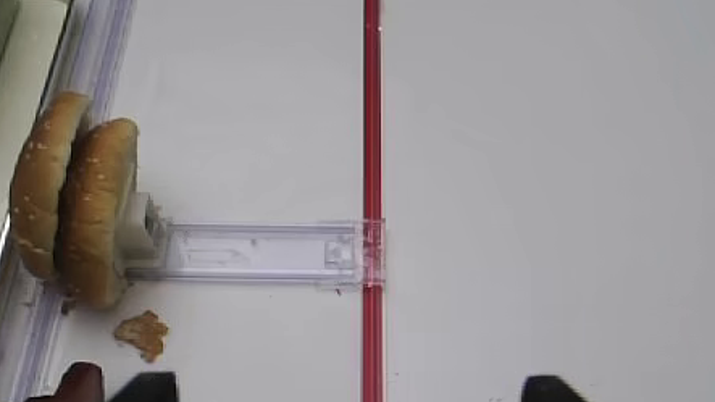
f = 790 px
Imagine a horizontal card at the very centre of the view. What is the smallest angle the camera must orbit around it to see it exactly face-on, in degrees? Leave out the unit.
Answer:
34
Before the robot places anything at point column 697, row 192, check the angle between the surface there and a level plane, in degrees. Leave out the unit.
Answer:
0
